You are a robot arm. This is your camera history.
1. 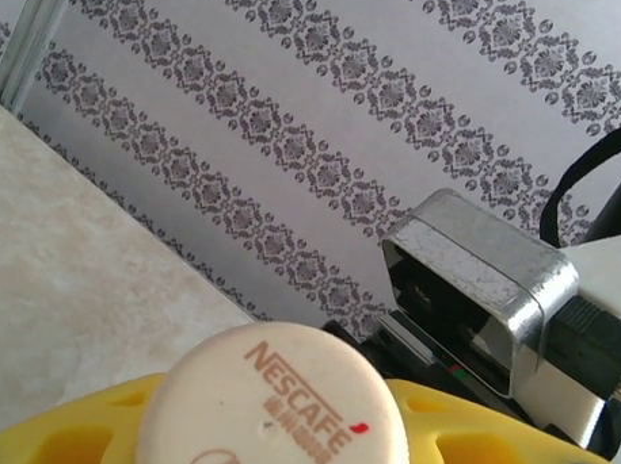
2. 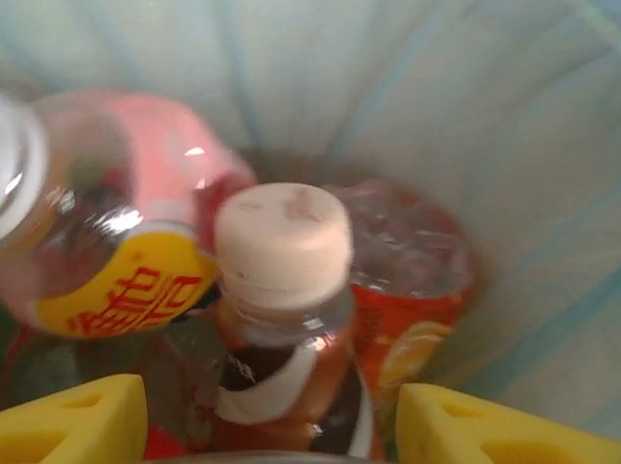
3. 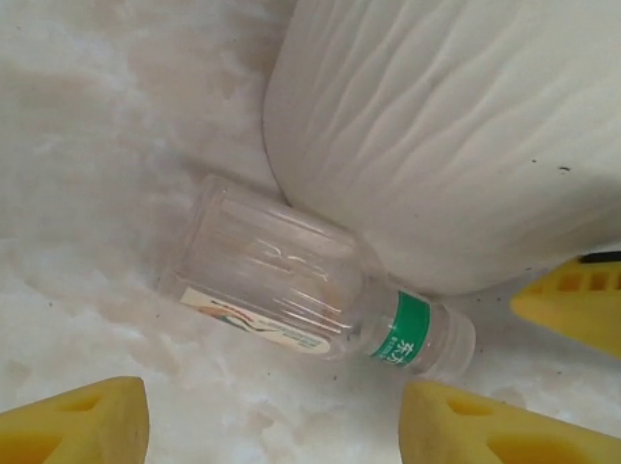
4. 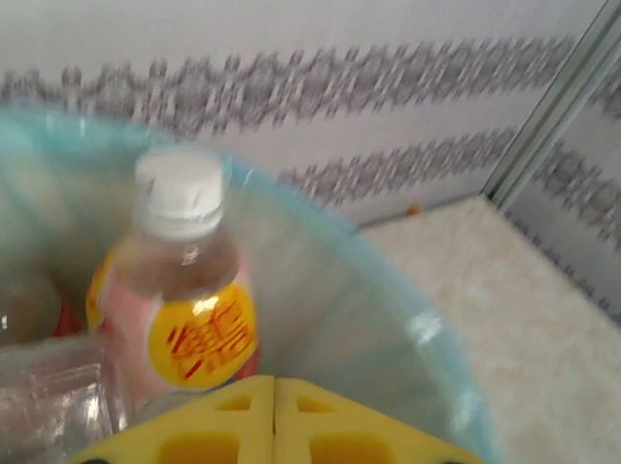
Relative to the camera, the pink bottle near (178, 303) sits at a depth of 17.7 centimetres.
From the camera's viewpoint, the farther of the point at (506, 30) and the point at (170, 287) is the point at (506, 30).
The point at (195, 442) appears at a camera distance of 7.1 centimetres.
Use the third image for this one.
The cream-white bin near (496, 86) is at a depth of 17.9 centimetres.
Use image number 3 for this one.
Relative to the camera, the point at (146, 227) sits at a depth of 29.2 centimetres.
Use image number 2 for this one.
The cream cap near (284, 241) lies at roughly 11.5 centimetres from the camera.
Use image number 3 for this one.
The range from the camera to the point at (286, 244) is 31.4 centimetres.
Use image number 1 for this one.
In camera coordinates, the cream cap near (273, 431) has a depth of 6.1 centimetres.
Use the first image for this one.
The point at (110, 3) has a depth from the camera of 71.7 centimetres.
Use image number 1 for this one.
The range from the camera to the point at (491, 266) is 13.4 centimetres.
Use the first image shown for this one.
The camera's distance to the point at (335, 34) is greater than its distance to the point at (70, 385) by 18.1 centimetres.
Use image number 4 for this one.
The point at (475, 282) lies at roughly 65.4 centimetres from the camera.
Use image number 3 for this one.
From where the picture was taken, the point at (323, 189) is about 29.2 centimetres away.
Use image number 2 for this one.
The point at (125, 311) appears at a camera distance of 13.0 centimetres.
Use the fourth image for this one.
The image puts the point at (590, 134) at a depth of 70.3 centimetres.
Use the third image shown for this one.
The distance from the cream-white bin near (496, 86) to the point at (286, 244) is 16.4 centimetres.
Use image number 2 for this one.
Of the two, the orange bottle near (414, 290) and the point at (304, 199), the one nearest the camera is the point at (304, 199).
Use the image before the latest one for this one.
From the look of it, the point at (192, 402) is 26.6 centimetres from the camera.
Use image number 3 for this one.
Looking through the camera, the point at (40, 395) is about 24.2 centimetres away.
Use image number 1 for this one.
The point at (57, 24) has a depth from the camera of 74.5 centimetres.
